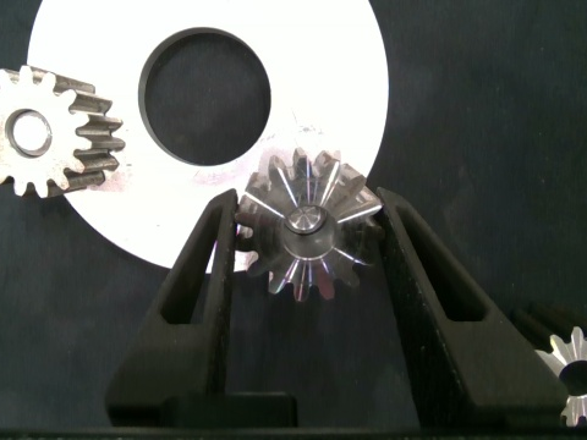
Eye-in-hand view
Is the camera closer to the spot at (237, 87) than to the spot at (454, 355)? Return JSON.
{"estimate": false}
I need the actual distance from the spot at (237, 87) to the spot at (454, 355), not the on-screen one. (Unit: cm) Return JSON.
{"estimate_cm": 12.2}
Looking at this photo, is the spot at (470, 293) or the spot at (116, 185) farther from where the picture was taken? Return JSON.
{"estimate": "spot at (116, 185)"}
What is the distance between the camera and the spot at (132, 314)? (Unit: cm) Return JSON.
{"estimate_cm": 17.3}
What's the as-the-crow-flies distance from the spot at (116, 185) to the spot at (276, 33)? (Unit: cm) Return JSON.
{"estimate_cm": 8.4}
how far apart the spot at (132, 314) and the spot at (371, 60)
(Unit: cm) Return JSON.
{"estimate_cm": 14.5}
